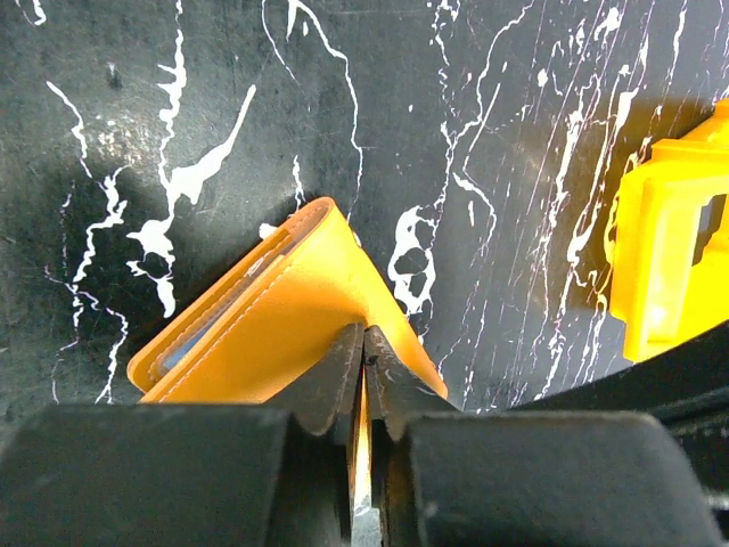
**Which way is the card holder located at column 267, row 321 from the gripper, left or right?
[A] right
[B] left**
B

